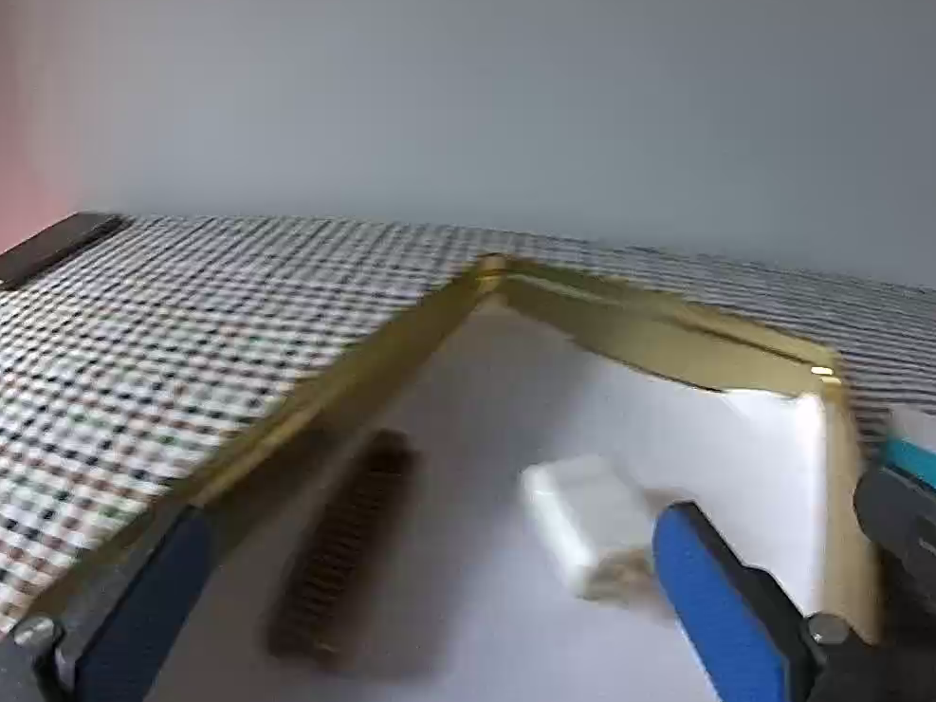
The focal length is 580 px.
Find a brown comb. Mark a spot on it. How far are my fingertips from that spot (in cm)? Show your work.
Where the fingertips would meet: pixel (429, 496), depth ≈ 13.1 cm
Brown comb: pixel (312, 621), depth ≈ 14.8 cm
Ahead = object depth - fingertip depth = 14.8 - 13.1 = 1.7 cm
Right of the fingertips ≈ -3.3 cm
Down from the fingertips ≈ 4.3 cm
Total distance = √(ahead² + right² + down²) = √(1.7² + (-3.3)² + 4.3²) = 5.7 cm
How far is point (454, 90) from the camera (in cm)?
43.6
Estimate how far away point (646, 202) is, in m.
0.458
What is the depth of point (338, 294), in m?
0.362
